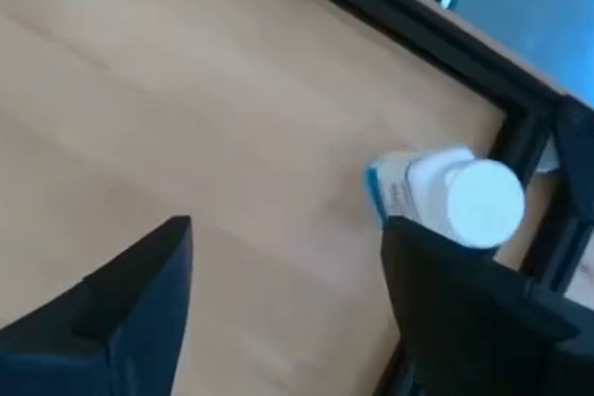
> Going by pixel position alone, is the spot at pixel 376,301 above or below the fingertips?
below
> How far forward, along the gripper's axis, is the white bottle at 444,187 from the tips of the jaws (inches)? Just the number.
4.4
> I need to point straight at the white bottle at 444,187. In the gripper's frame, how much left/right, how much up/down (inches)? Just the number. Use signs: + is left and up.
[-3.2, -1.3]
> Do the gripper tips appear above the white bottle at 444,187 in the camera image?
no
